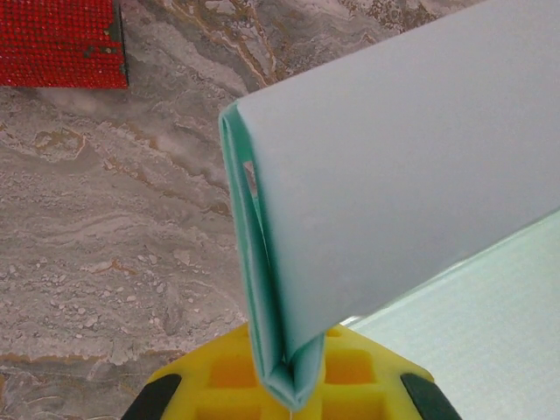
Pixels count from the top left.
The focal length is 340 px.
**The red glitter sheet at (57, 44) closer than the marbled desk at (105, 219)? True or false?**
true

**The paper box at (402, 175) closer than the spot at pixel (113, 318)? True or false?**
true

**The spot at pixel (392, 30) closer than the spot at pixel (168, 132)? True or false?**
false

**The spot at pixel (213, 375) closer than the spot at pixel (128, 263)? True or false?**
true

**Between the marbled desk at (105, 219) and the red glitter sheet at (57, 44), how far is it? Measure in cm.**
My estimate is 8cm.

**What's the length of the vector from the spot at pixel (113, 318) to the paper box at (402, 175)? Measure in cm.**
Around 18cm, point to point.

